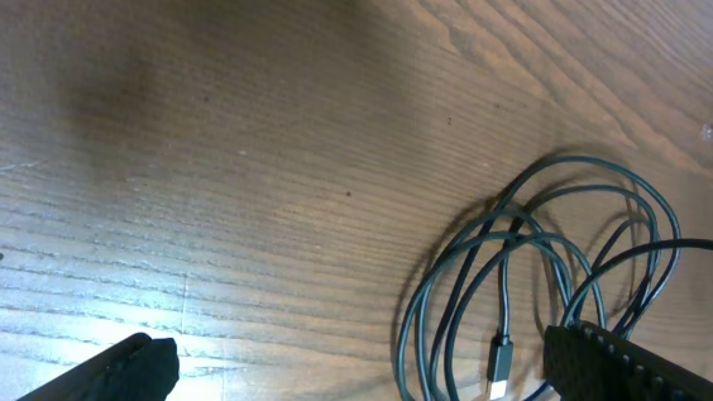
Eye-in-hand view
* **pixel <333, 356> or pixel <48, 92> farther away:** Pixel <333, 356>
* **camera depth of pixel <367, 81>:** 0.204 m
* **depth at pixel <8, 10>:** 0.136 m
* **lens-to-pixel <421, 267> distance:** 0.237 m
